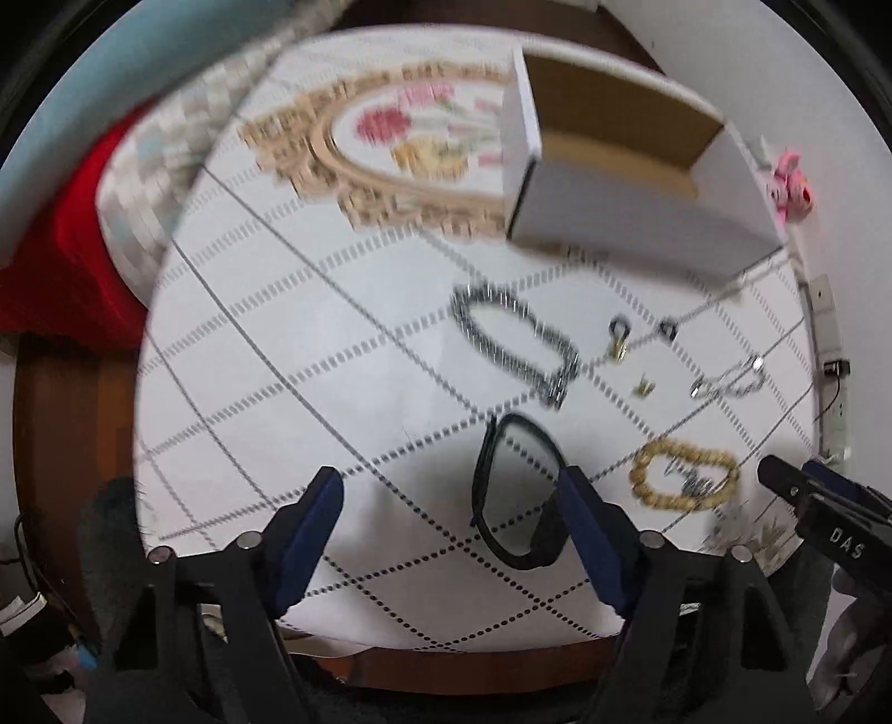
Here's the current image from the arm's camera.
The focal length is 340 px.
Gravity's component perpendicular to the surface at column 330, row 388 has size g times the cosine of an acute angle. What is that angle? 0 deg
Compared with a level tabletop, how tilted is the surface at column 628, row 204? 88 deg
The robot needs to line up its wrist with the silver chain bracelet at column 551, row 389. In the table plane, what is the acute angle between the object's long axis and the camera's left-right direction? 40 deg
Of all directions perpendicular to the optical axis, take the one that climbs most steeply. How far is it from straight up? 79 deg
